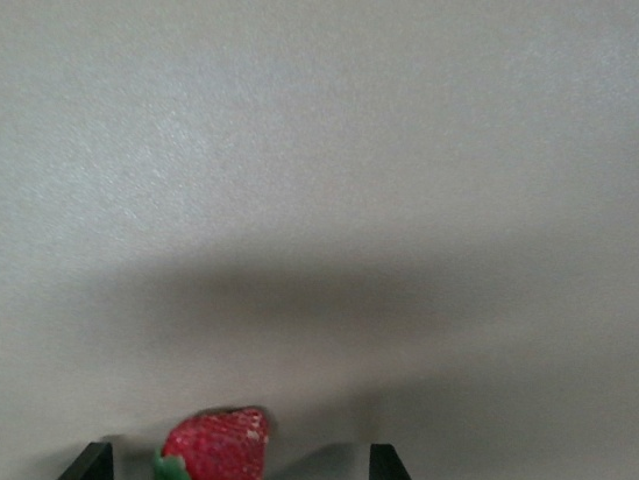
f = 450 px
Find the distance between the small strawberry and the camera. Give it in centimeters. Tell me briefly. 13.3 cm, roughly.
